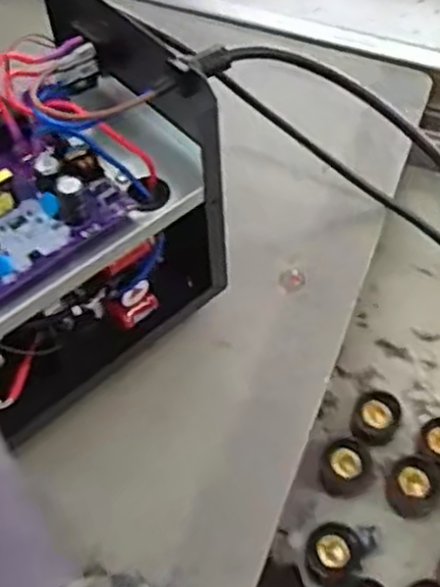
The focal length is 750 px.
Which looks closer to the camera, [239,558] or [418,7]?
[239,558]

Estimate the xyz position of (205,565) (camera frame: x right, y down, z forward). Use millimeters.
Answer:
(-8, 161, 457)

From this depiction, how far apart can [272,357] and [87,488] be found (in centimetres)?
15.0

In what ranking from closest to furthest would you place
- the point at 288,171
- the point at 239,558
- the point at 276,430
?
the point at 239,558 → the point at 276,430 → the point at 288,171

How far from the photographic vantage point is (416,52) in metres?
0.698

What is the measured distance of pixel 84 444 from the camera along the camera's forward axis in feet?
1.632

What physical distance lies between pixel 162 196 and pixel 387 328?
27.0 cm

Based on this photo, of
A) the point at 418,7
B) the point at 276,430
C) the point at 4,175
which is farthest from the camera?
the point at 418,7

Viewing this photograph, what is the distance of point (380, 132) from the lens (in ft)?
2.093

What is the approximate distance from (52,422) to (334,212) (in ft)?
0.882

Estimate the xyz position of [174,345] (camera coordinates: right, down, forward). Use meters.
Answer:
(-0.031, 0.037, 0.536)

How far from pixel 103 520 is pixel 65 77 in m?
0.267

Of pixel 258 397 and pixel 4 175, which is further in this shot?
pixel 258 397

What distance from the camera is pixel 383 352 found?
614 mm

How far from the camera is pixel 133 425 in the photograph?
508mm

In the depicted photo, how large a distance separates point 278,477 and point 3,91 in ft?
0.952

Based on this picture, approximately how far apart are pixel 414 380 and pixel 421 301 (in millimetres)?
78

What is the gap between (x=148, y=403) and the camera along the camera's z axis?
1.694ft

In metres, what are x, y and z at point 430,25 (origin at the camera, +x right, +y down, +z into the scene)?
(0.207, -0.263, 0.718)

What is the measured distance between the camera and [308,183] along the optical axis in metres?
0.617

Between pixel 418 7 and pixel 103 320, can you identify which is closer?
pixel 103 320

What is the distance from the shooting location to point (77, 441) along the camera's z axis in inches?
19.59

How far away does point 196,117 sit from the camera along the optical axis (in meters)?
0.435
